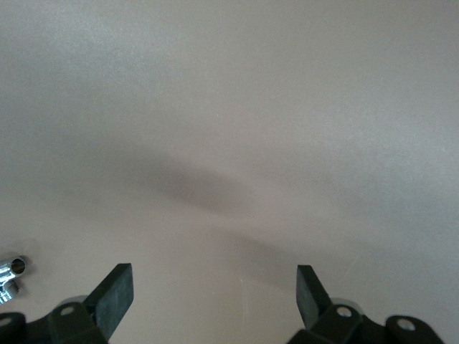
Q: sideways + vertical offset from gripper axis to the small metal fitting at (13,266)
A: left by 19.3 cm; down by 3.1 cm
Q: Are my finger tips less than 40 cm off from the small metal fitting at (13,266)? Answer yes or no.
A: yes
